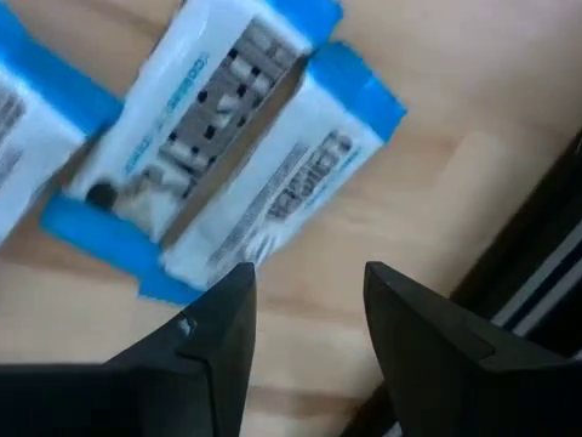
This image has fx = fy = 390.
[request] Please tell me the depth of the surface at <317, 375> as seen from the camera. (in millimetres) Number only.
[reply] 188
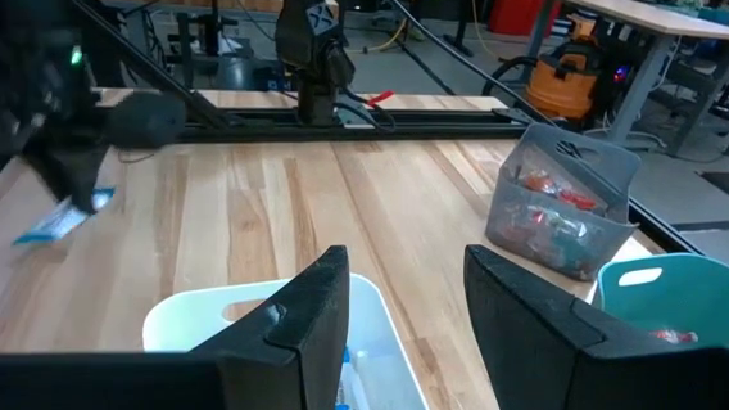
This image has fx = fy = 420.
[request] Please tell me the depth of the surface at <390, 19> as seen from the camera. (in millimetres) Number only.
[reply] 4362
